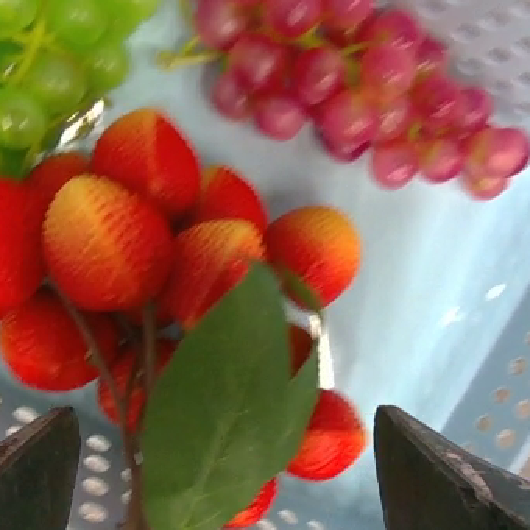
> Give me the width of the strawberry, please.
3.6 cm
> how far the strawberry at (106, 240) from the green leaf at (223, 410)
5.3 cm
